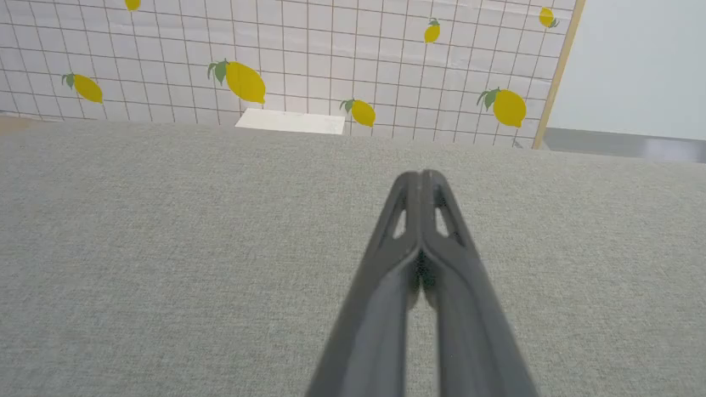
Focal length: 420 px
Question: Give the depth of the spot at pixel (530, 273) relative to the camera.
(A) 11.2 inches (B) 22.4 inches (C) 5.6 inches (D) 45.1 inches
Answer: (A)

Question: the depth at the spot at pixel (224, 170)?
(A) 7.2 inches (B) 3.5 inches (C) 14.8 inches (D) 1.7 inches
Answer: (C)

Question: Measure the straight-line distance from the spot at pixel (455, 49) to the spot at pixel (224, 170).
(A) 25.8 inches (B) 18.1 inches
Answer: (A)

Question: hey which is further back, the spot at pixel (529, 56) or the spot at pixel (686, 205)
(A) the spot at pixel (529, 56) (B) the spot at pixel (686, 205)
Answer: (A)

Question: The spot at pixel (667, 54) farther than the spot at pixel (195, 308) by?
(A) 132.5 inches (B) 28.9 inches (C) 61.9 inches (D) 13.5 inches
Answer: (B)

